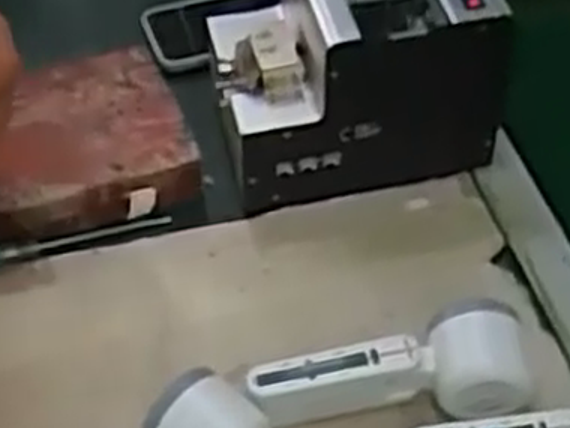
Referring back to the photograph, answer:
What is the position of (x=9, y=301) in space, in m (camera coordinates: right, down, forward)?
(-0.177, 0.056, 0.725)

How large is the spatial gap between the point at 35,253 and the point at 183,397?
174 millimetres

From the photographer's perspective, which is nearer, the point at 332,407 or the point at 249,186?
the point at 332,407

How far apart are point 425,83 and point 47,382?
0.983 feet

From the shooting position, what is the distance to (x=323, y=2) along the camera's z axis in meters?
0.688

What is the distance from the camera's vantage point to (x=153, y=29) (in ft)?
2.896

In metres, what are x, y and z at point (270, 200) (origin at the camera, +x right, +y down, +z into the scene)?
(-0.010, -0.009, 0.770)

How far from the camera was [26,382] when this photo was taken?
69.0 centimetres

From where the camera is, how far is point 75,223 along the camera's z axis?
2.462 ft

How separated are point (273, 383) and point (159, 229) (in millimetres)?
159

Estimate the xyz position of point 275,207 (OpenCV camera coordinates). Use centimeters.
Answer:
(-0.7, -0.4, 77.4)

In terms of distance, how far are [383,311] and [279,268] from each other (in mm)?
73

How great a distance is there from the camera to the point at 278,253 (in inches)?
29.14

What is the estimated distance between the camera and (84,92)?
78.6 centimetres

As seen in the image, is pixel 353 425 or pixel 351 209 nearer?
pixel 353 425

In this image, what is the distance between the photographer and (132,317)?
0.715m

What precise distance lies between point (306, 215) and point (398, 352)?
0.476 feet

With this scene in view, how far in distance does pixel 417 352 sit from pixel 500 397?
54mm

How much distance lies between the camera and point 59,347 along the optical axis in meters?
0.702

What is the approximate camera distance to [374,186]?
78.3 centimetres

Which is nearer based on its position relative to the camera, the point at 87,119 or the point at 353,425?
the point at 353,425
